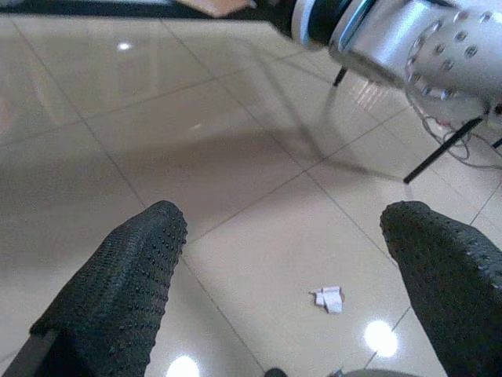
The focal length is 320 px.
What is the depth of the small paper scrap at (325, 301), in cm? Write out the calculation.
True span ≈ 7.5 cm
Opposite edges: (315, 303), (343, 298)
Span in the image = √((343 − 315)² + (303 − 298)²) = 28 px
Distance = focal length × true span ÷ span in the image = 320 × 7.5 ÷ 28 = 85.7 cm
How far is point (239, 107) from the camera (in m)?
1.096
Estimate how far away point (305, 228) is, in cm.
91.9
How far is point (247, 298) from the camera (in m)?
0.789
